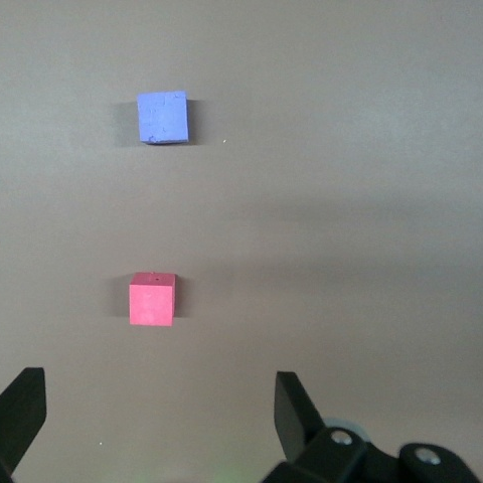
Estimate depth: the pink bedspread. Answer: not visible
